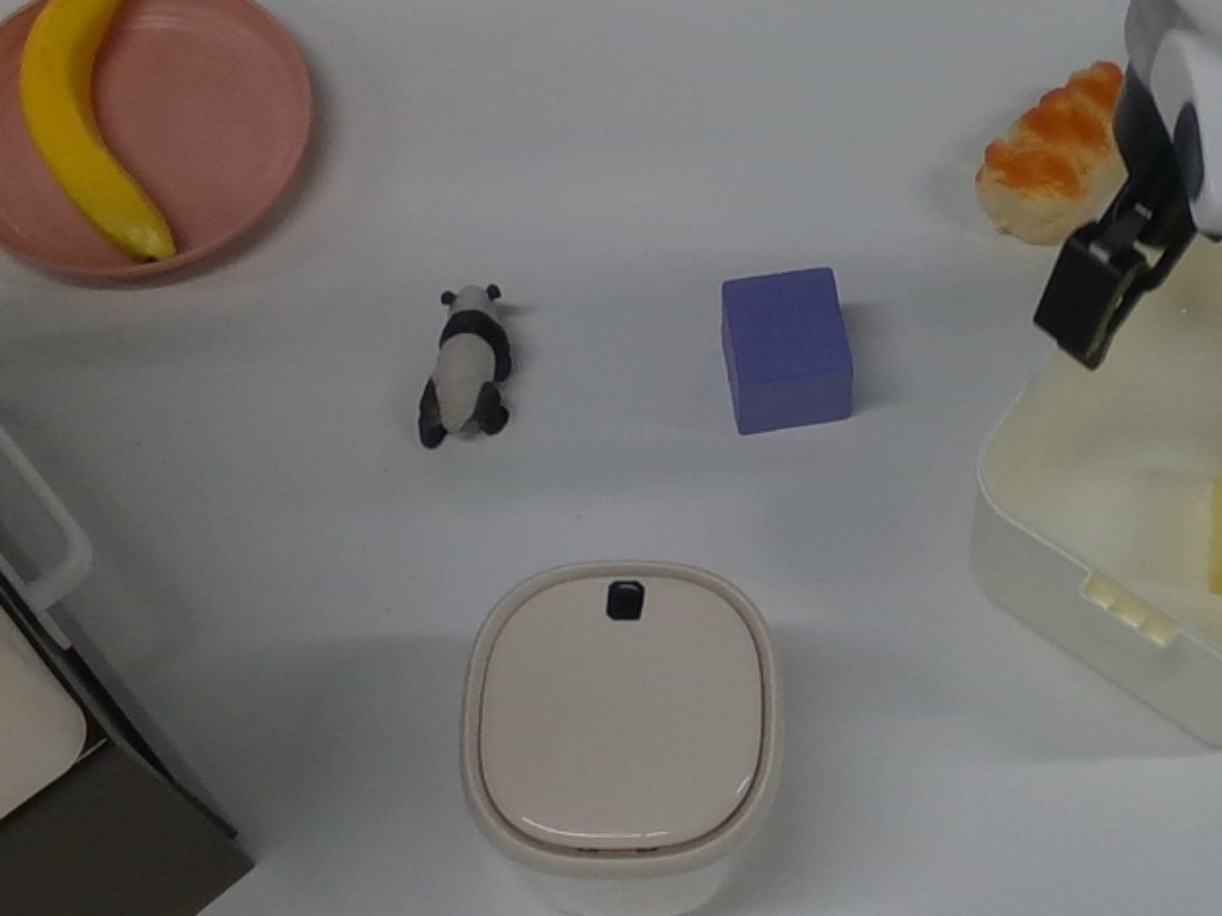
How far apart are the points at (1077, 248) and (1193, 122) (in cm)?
10.1
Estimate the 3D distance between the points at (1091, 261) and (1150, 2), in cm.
11.1
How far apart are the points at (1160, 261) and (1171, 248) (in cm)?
0.7
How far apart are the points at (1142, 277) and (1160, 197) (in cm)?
5.1
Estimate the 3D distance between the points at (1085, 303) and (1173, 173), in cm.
6.5
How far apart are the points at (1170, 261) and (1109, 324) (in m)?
0.037
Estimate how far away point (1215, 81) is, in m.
0.579
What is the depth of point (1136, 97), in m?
0.643
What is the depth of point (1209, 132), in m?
0.578
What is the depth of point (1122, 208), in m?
0.684
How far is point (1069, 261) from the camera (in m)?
0.681
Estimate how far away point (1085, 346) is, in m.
0.710
